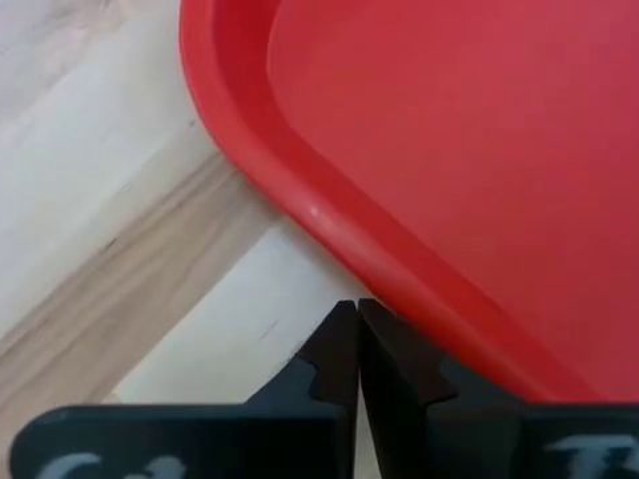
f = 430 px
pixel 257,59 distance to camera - 13 centimeters.
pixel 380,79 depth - 13 centimeters.
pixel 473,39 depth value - 13 centimeters.
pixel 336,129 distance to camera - 13 centimeters.
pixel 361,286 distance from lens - 12 centimeters.
